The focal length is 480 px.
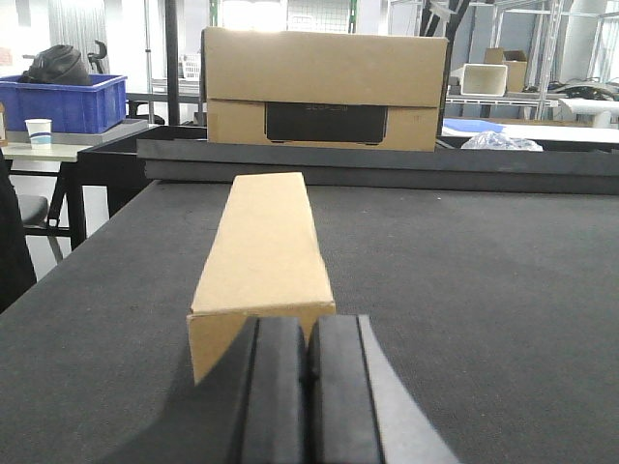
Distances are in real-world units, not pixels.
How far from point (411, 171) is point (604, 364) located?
0.593 meters

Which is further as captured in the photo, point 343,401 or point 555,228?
point 555,228

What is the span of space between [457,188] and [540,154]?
0.172 m

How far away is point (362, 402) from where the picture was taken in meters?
0.083

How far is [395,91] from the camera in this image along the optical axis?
946mm

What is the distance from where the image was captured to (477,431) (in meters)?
0.328

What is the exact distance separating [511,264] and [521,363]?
0.780ft

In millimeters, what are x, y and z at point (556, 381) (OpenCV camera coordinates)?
(207, 136, 387)

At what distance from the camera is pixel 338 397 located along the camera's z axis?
83mm

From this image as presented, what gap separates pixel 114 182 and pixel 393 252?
969 millimetres

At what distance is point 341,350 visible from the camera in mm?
96

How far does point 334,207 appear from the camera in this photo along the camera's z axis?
0.830 m

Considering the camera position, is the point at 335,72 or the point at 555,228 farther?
the point at 335,72

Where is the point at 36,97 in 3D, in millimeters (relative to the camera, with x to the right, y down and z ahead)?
(-827, -364, 1520)

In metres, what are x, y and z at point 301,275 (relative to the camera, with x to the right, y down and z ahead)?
(0.002, 0.037, 0.279)

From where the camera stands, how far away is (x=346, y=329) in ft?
0.339

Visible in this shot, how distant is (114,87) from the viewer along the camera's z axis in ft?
5.858

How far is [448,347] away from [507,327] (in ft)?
0.262

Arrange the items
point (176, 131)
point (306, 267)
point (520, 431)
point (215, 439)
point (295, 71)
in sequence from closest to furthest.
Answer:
point (215, 439), point (306, 267), point (520, 431), point (295, 71), point (176, 131)

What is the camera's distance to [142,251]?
61.9cm

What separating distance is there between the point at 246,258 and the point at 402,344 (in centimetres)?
19.9

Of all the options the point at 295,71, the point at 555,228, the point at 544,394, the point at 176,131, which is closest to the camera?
the point at 544,394

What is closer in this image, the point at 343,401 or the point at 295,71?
the point at 343,401
